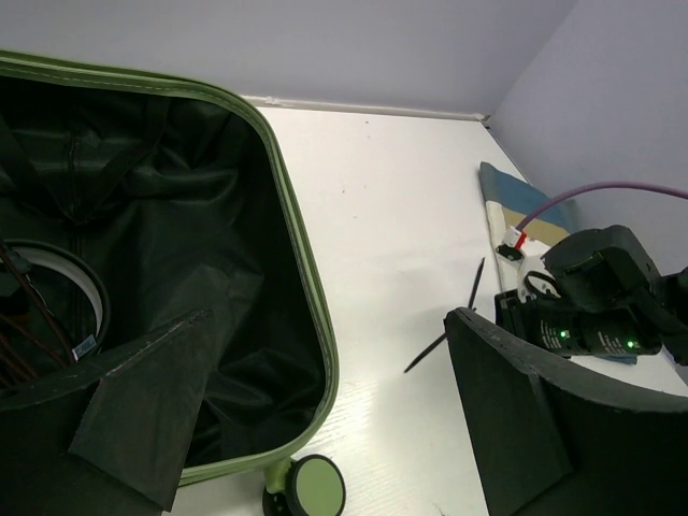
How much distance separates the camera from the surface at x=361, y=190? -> I'd say 651 millimetres.
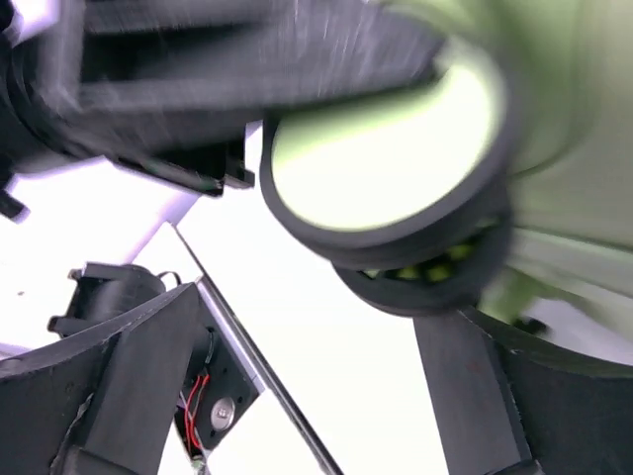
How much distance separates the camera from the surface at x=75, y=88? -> I'd say 92 millimetres.
